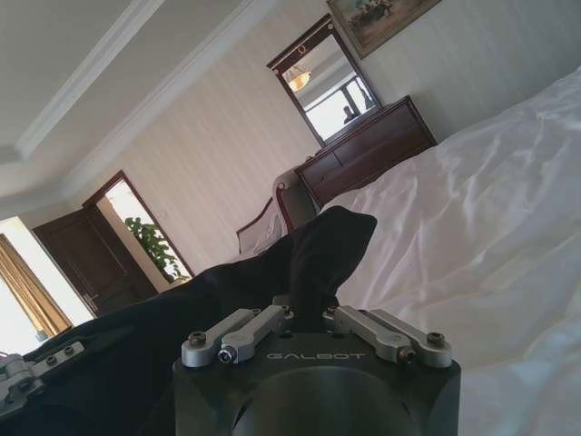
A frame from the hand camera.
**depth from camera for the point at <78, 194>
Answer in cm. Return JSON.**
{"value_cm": 466.5}

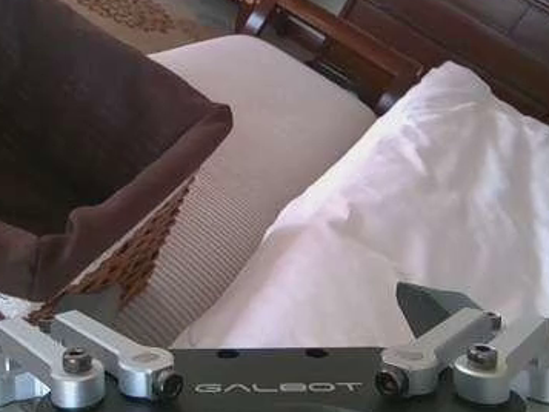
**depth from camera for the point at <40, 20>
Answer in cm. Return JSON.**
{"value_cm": 57.0}

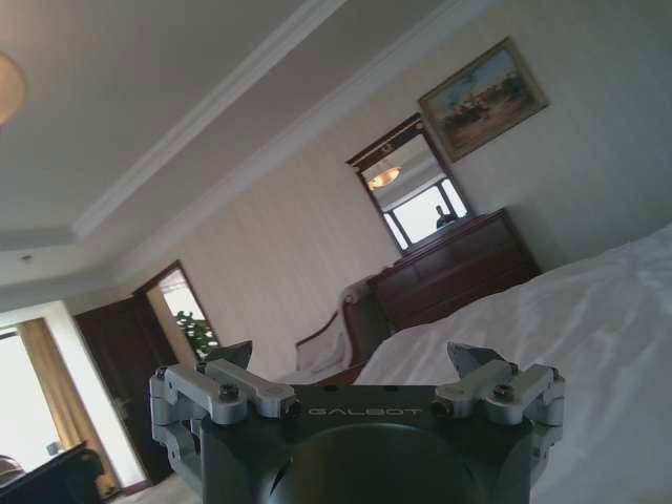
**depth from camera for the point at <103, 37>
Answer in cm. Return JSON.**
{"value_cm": 205.1}

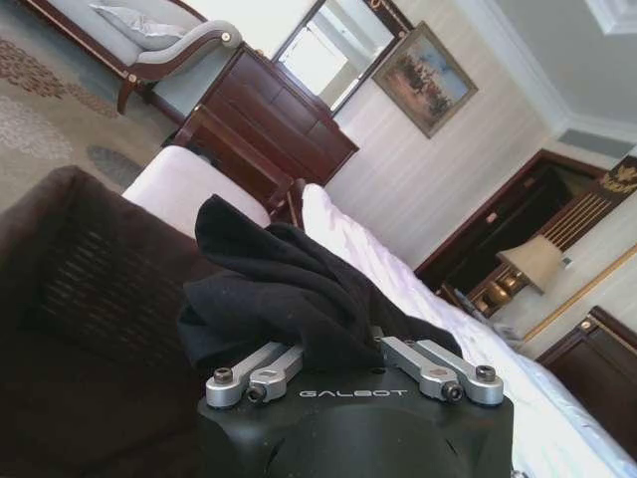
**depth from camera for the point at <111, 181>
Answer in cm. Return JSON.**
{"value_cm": 176.2}

